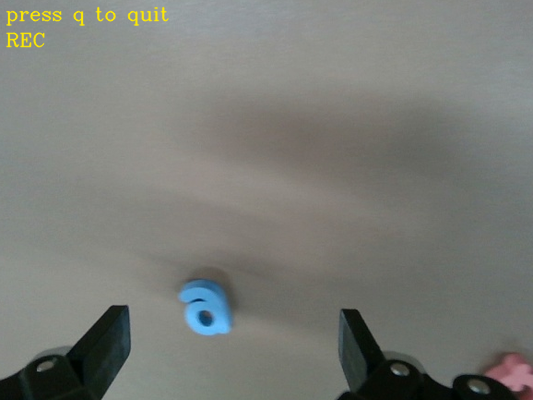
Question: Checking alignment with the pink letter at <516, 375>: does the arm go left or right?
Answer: Right.

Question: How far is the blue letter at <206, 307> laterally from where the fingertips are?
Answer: Left: 1.8 centimeters.

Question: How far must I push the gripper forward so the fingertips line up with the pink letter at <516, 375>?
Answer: 2.5 centimeters.

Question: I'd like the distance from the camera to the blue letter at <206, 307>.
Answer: 20.2 centimeters.

